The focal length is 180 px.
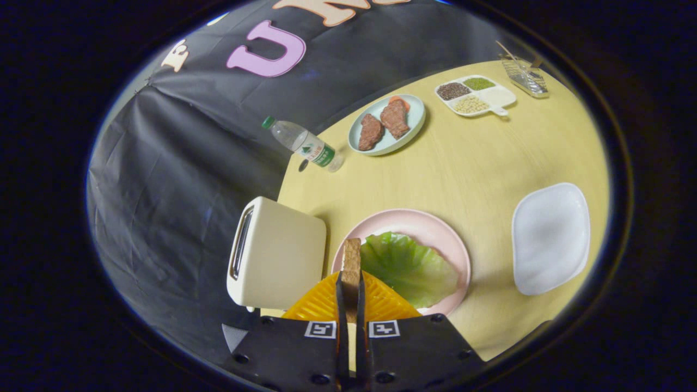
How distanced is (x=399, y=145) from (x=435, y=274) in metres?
0.268

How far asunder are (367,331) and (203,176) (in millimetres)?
827

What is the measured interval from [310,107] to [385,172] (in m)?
0.523

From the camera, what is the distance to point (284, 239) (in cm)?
27.5

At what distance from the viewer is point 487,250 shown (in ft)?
0.555

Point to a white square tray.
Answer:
(551, 237)

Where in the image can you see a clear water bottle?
(302,144)

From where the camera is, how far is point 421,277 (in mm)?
178

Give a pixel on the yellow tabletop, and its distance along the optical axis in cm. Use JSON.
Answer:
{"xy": [479, 163], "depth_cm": 21.9}

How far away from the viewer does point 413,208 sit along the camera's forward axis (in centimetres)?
27.1

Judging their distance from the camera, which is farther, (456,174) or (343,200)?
(343,200)

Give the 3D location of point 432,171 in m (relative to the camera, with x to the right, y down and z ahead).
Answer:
(0.132, -0.060, 0.276)

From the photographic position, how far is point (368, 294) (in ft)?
0.344

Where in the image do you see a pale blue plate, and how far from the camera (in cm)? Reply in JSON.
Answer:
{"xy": [414, 117], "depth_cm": 33.7}

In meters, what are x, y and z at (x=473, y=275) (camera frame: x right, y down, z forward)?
(0.148, 0.102, 0.166)

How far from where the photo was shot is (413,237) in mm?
237

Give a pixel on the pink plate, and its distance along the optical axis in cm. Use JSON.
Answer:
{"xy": [435, 228], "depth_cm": 21.2}

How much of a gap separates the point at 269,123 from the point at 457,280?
44.3cm

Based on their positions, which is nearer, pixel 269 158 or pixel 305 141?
pixel 305 141

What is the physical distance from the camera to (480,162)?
0.218 metres

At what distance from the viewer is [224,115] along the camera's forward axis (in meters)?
0.556

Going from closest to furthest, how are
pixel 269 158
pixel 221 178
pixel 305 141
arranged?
1. pixel 305 141
2. pixel 221 178
3. pixel 269 158

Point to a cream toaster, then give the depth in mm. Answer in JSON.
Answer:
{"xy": [277, 256], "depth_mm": 254}
